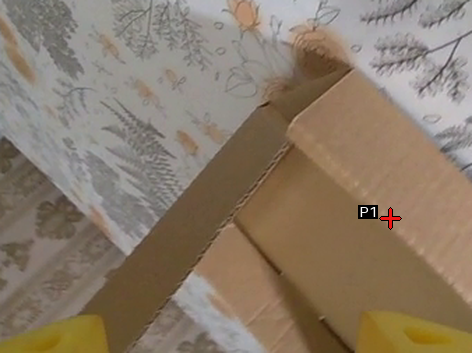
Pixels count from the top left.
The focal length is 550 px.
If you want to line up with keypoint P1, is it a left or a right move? Right.
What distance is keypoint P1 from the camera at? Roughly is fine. Roughly 172 mm.
